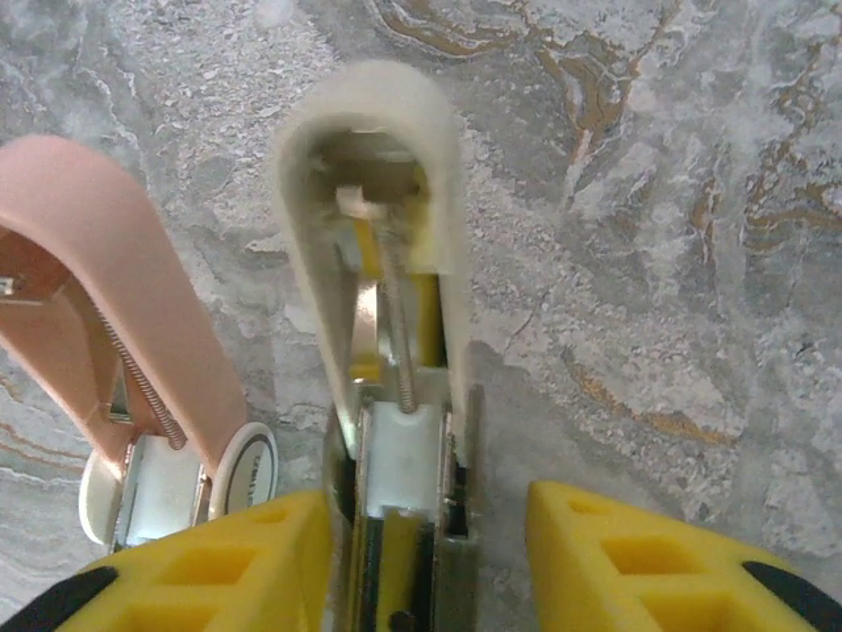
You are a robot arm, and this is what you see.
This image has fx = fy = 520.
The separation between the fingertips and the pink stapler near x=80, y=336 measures 7 cm.
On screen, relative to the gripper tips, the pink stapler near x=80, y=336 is higher.
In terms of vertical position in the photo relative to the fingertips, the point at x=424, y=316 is further up.
